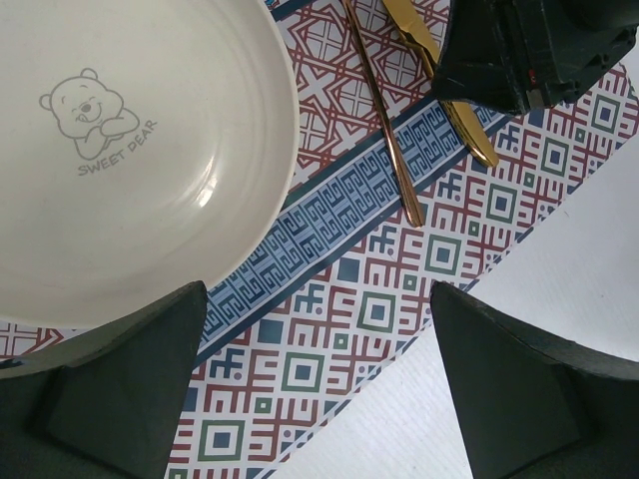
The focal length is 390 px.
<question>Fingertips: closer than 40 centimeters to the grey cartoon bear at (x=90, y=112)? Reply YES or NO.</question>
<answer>YES.</answer>
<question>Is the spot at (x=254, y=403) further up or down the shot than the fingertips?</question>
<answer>Down.</answer>
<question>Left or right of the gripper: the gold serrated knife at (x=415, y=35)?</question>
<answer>Right.</answer>
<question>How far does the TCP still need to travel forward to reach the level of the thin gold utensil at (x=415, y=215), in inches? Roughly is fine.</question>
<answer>4 inches.</answer>
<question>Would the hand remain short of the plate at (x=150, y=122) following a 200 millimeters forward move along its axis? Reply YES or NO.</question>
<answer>NO.</answer>
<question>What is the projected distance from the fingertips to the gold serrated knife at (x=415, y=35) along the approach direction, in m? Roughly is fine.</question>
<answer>0.18 meters.</answer>
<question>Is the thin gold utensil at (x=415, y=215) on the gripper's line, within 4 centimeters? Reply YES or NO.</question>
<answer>NO.</answer>
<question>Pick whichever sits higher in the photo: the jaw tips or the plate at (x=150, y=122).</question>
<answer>The plate at (x=150, y=122).</answer>
